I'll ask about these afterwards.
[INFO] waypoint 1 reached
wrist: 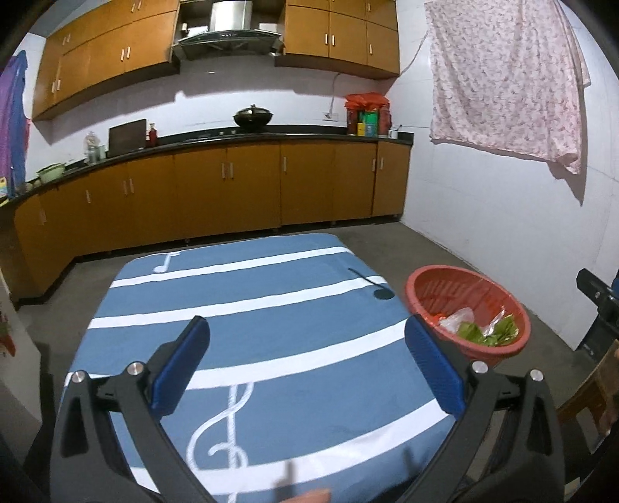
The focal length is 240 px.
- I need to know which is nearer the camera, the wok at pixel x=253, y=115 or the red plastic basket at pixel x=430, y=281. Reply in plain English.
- I'd say the red plastic basket.
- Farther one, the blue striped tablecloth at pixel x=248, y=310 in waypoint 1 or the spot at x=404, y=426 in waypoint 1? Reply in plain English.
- That's the blue striped tablecloth at pixel x=248, y=310 in waypoint 1.
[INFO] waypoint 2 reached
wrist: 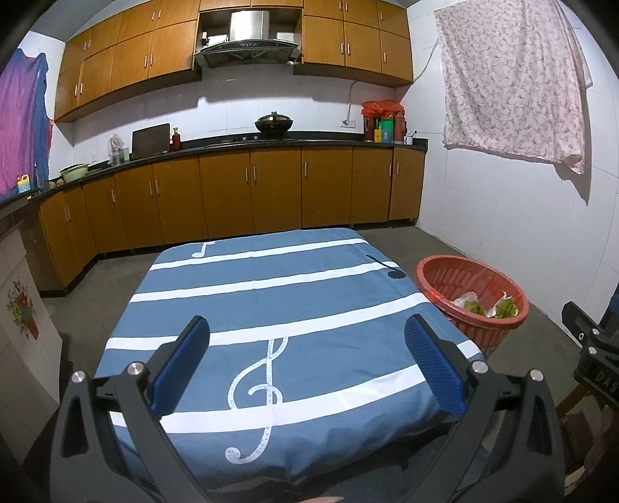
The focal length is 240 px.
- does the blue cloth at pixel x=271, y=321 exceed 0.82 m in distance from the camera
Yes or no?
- no
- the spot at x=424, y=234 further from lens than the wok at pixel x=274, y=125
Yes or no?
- yes
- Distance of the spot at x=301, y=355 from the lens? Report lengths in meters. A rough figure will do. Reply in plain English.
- Somewhere near 0.28 m.
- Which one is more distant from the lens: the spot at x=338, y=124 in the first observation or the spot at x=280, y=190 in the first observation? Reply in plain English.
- The spot at x=338, y=124 in the first observation is deeper.
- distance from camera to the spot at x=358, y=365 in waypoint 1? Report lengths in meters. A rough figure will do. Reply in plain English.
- About 0.26 m from the camera.
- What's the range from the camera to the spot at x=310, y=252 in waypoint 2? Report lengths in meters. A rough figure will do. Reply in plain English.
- It's about 0.55 m away.
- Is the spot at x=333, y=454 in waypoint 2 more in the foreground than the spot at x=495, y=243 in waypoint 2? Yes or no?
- yes
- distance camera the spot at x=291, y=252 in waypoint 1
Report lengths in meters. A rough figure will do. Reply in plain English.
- I'd say 0.52 m.
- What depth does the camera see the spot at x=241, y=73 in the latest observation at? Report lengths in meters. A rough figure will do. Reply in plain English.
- Roughly 1.68 m from the viewpoint.
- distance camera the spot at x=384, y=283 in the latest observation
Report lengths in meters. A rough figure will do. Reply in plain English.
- I'd estimate 0.42 m.
